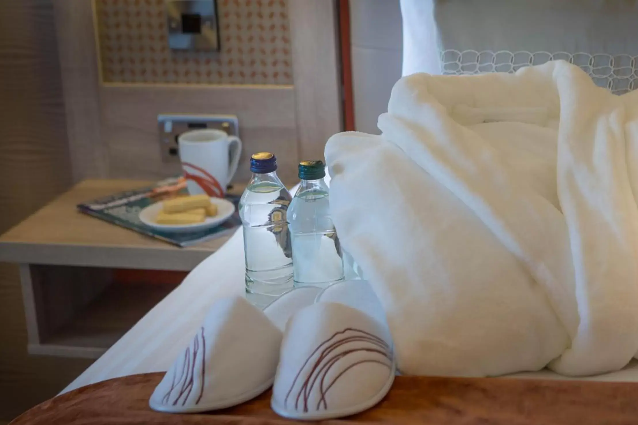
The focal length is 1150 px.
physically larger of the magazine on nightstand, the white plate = magazine on nightstand
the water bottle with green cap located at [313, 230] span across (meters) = 0.06
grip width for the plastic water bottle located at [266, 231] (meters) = 0.06
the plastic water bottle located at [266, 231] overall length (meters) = 0.21
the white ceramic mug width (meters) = 0.10
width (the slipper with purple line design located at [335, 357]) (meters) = 0.13
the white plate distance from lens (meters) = 1.83
